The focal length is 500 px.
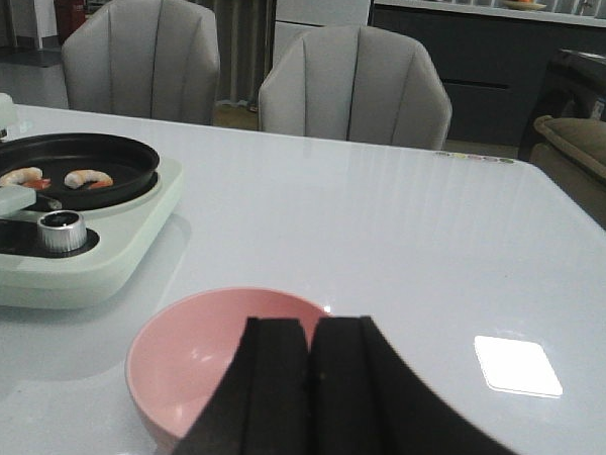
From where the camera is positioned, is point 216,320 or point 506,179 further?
point 506,179

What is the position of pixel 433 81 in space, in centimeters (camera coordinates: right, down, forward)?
(32.0, -35.8, 122.0)

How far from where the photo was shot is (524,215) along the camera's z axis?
685mm

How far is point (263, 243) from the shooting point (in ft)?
1.794

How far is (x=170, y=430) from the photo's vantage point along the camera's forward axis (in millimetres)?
246

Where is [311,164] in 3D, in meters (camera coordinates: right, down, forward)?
(0.014, -0.101, 0.791)

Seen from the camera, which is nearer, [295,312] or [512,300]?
[295,312]

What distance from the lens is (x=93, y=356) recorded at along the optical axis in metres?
0.369

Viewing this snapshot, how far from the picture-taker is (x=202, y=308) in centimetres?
35.5

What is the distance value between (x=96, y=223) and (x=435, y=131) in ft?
3.128

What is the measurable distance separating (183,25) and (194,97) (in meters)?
0.227

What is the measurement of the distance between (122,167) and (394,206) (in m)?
0.348

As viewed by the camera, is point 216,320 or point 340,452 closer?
point 340,452

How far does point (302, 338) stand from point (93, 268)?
11.92 inches

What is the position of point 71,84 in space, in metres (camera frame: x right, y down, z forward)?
(-0.696, -0.429, 1.494)

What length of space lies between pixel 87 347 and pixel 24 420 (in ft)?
0.233

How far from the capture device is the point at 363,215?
2.088ft

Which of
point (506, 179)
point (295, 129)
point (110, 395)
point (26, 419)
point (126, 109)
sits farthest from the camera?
point (126, 109)

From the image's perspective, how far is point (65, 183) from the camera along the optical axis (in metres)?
0.487

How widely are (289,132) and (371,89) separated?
247 mm

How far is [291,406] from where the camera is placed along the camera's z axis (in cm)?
8.4

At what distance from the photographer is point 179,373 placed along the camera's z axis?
343 millimetres

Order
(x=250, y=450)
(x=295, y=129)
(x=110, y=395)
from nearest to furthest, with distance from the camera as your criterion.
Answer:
(x=250, y=450), (x=110, y=395), (x=295, y=129)
